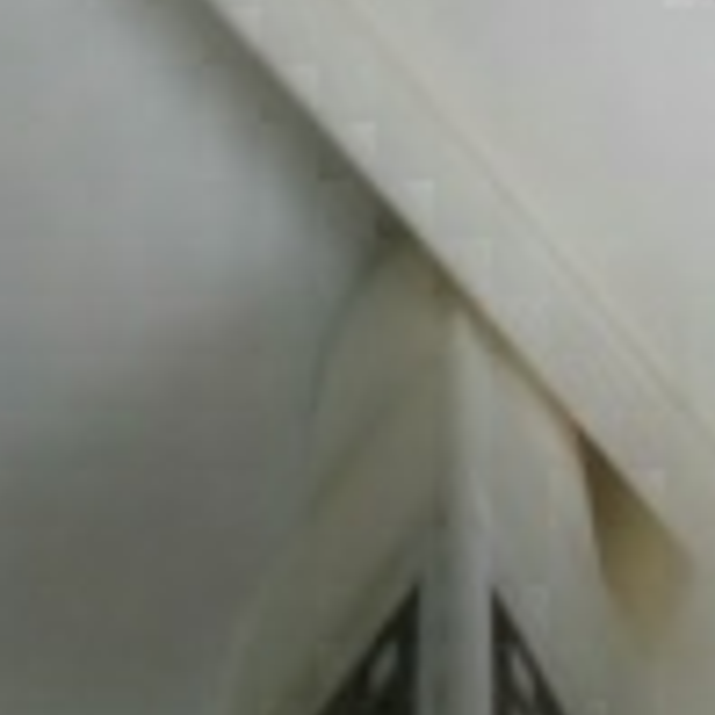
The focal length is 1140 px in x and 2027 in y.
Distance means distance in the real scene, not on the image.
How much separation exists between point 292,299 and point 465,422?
0.135 ft

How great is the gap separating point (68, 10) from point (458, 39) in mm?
50

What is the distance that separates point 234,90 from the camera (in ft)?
0.434

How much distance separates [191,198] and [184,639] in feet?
0.108

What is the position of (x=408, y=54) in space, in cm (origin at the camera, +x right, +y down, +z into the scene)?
(0.5, -1.6, 10.5)

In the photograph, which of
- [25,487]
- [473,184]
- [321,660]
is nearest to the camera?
[321,660]

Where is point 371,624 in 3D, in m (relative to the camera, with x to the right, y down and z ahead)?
(0.001, 0.011, 0.085)

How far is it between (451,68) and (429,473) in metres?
0.022

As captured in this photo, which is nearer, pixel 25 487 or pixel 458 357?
pixel 458 357

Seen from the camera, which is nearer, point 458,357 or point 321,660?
point 321,660

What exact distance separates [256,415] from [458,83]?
0.046 m

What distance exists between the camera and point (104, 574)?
0.147 metres

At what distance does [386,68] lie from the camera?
0.344 ft

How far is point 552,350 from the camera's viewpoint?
110 millimetres

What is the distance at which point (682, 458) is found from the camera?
0.365 ft

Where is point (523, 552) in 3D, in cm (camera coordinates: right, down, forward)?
(1.4, 0.9, 9.7)

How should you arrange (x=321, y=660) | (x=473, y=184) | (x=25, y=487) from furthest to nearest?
(x=25, y=487) → (x=473, y=184) → (x=321, y=660)

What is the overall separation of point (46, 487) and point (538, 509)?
0.067 m

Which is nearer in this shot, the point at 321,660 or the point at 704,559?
the point at 321,660

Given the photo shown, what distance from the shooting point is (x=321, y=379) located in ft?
0.446

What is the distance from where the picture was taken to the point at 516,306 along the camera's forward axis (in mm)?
109

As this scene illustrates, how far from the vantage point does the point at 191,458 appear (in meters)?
0.143

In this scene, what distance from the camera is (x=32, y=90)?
0.134m
